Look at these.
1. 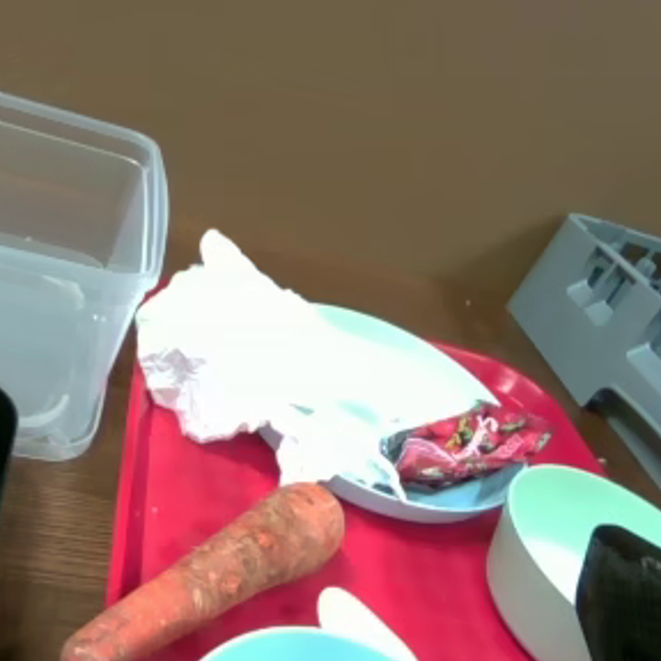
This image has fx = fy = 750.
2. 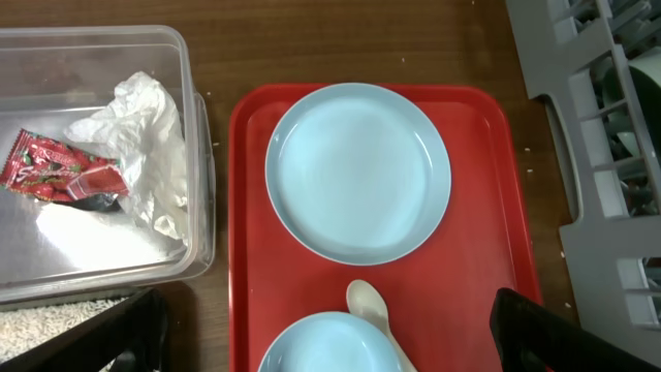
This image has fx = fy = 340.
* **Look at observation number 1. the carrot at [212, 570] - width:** 25 millimetres
